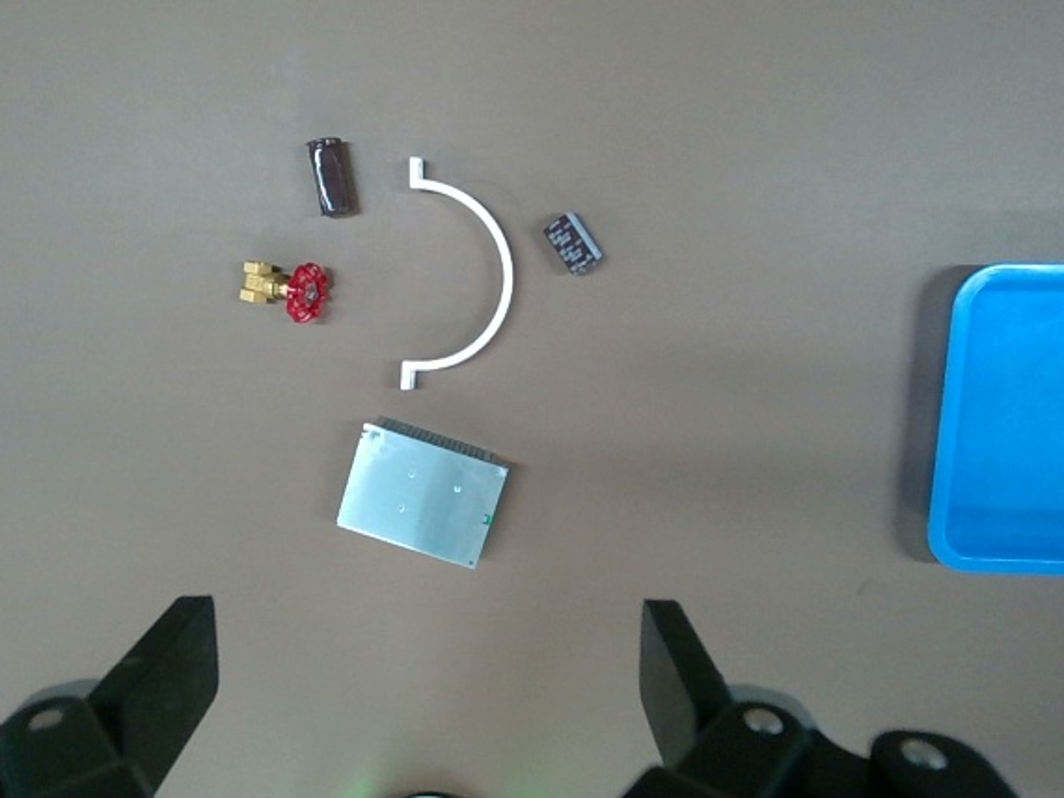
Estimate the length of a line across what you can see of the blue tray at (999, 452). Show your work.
Actual size ~ 26.0 cm
Opposite edges: (995, 265), (995, 571)
Size in the image = 571 - 265 = 306 px
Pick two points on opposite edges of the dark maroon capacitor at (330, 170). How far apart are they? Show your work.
Actual size ~ 6.4 cm
Opposite edges: (325, 139), (339, 216)
Size in the image = sqrt((339 - 325)**2 + (216 - 139)**2) = 78 px
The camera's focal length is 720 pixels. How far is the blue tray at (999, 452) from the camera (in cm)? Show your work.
Distance from the camera = focal length * actual size / size in the image = 720 * 26.0 / 306 = 61.2 cm
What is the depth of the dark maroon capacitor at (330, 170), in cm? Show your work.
Distance from the camera = focal length * actual size / size in the image = 720 * 6.4 / 78 = 59.1 cm
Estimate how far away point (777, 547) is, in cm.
65.4
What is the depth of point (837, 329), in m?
0.62
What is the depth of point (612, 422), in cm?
64.6
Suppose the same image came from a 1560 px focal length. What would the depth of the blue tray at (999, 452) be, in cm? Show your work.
Distance from the camera = focal length * actual size / size in the image = 1560 * 26.0 / 306 = 132.5 cm
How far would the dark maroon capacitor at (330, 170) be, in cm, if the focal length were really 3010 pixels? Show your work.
Distance from the camera = focal length * actual size / size in the image = 3010 * 6.4 / 78 = 247.0 cm
